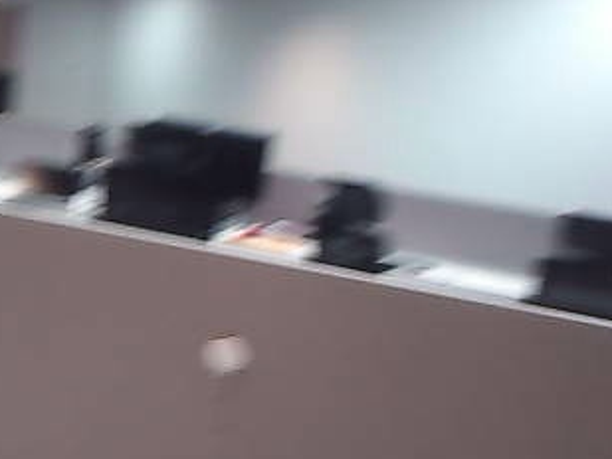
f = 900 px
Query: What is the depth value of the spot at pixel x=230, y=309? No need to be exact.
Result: approximately 78 centimeters
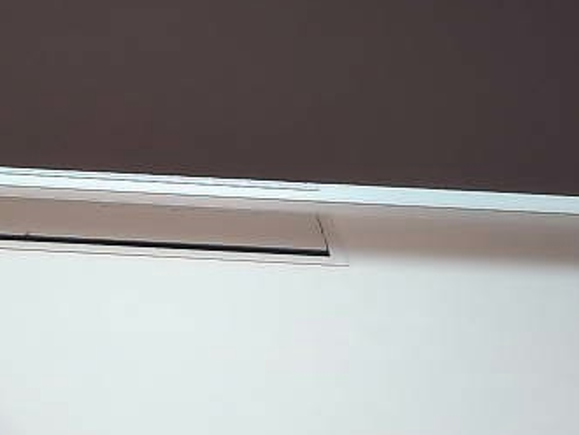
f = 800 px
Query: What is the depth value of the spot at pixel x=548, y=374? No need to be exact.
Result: approximately 51 centimeters
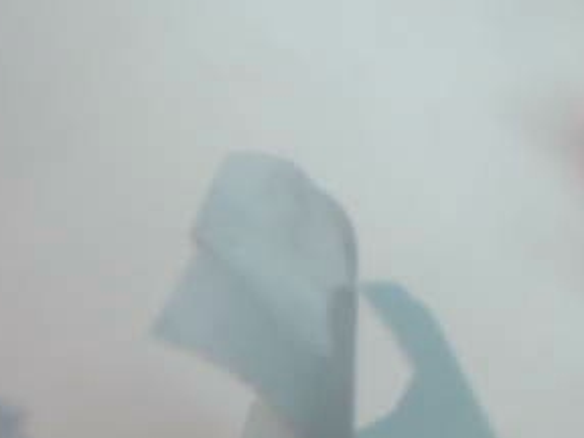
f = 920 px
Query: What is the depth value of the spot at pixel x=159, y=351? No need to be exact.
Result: approximately 31 centimeters
